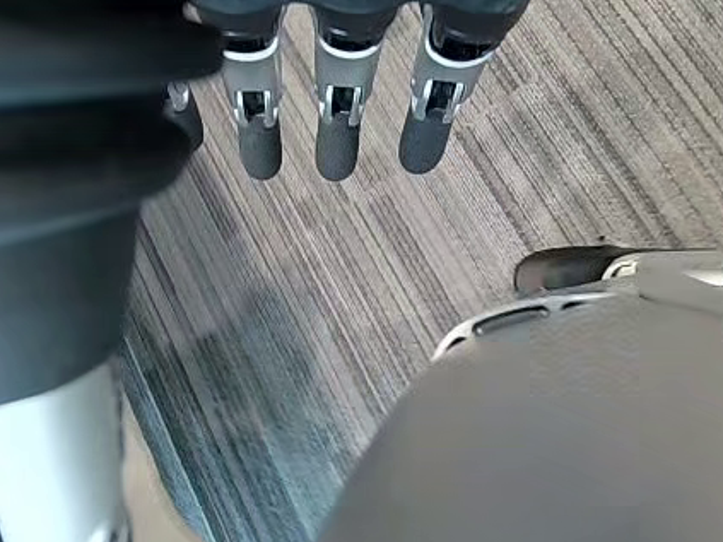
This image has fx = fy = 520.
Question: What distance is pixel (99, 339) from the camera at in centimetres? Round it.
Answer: 6 cm

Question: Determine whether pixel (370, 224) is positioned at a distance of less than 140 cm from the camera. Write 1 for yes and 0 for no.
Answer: 1

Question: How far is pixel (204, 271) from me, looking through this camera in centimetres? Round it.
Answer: 63 cm

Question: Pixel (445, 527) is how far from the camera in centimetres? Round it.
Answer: 10 cm

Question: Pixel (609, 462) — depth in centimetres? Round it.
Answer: 11 cm

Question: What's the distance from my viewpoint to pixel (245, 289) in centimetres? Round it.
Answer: 62 cm

